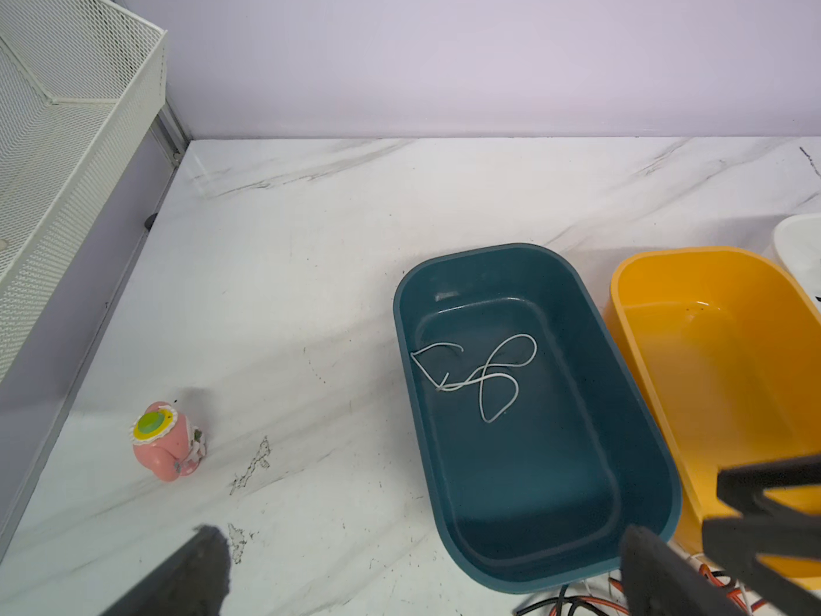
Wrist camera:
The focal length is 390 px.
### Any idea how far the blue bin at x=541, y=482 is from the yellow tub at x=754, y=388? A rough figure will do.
22 cm

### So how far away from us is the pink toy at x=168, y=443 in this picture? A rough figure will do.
29 cm

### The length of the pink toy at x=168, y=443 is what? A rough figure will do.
6 cm

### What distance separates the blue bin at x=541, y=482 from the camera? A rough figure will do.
31 cm

